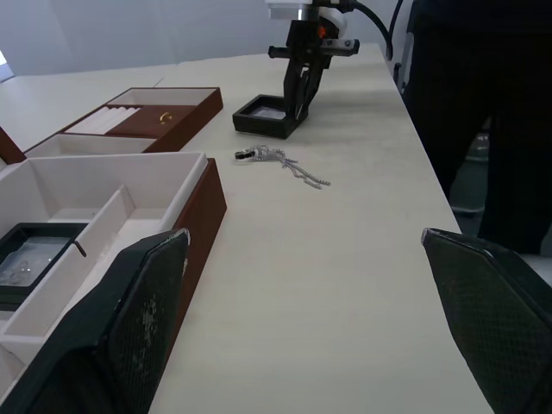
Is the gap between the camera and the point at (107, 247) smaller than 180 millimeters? no
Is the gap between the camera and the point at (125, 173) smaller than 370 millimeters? yes
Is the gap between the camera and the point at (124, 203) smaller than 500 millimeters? yes
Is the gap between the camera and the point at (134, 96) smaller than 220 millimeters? no
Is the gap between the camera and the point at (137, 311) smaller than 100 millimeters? yes
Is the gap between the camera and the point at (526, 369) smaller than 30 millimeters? no
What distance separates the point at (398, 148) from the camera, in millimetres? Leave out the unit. 336
